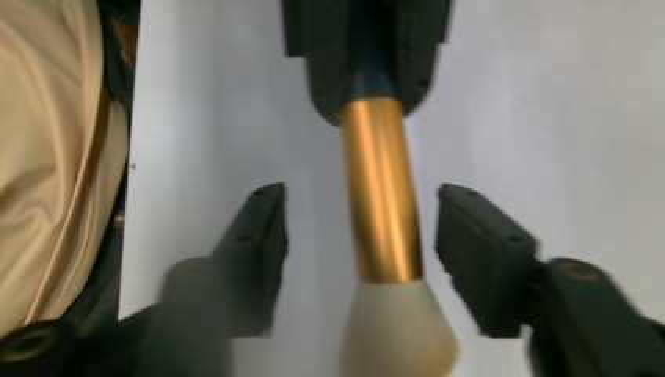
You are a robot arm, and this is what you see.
what's the real distance the spot at pixel (30, 140) to the spot at pixel (366, 88)
A) 15.3 centimeters
B) 23.5 centimeters
Answer: B)
Where along the depth axis is the spot at pixel (43, 255), counting from the camera?
A) 30.3 centimeters
B) 20.3 centimeters
Answer: B)
Need depth of the spot at pixel (381, 313) from the camera.
A) 3.5 centimeters
B) 8.1 centimeters
C) 5.3 centimeters
Answer: B)
What depth would a depth sensor at the camera report for the spot at pixel (54, 137)?
A) 31.1 centimeters
B) 21.7 centimeters
C) 10.5 centimeters
D) 15.1 centimeters
Answer: B)
Of the spot at pixel (356, 176) and the spot at pixel (30, 140), which has the smaller depth?
A) the spot at pixel (30, 140)
B) the spot at pixel (356, 176)
Answer: B)
